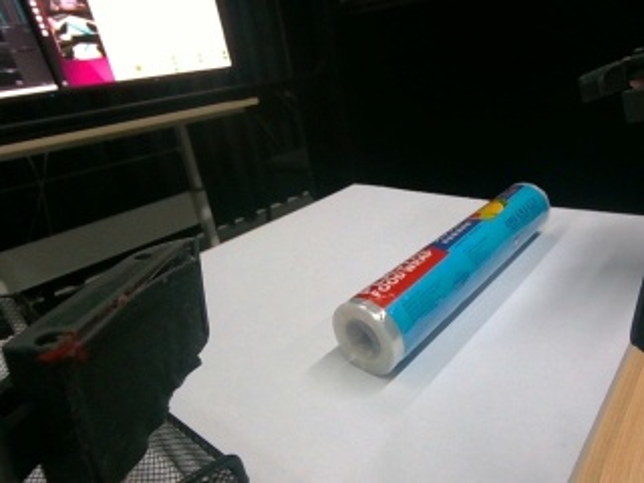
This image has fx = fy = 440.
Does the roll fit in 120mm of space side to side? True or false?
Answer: True.
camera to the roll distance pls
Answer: 303mm.
